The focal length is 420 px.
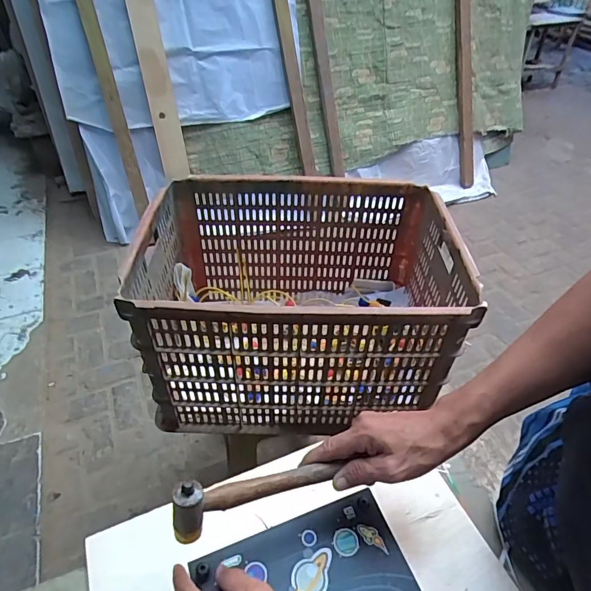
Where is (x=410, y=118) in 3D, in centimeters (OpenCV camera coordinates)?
(62.4, -96.4, 229.4)

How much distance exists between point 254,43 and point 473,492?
1924 mm

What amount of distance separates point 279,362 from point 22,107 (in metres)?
2.288

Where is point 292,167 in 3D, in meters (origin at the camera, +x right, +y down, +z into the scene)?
(-0.017, -0.679, 2.231)

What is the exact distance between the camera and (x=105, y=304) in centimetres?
174.9

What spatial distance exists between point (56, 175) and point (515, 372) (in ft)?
8.499

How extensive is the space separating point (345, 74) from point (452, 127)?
2.364ft

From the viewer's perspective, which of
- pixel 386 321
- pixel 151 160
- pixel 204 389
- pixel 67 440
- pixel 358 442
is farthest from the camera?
pixel 151 160

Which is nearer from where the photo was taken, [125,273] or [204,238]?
[125,273]

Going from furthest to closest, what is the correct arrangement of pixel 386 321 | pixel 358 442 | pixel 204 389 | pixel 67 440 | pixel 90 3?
pixel 90 3, pixel 67 440, pixel 204 389, pixel 386 321, pixel 358 442

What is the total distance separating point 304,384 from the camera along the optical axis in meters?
0.783

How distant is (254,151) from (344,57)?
2.036 feet

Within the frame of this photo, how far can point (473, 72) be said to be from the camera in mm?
2329

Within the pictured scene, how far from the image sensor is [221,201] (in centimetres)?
96.3

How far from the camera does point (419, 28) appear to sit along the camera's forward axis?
6.994 ft

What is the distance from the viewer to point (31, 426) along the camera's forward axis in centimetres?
134.2

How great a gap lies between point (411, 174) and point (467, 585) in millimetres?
2301

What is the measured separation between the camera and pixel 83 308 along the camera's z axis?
1.718m

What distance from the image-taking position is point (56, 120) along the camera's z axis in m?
1.888

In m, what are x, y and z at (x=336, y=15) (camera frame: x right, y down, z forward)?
(0.190, -1.289, 1.940)

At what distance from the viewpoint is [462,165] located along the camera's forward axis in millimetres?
2499

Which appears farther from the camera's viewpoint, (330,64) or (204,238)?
(330,64)

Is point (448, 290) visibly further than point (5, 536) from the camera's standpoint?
No
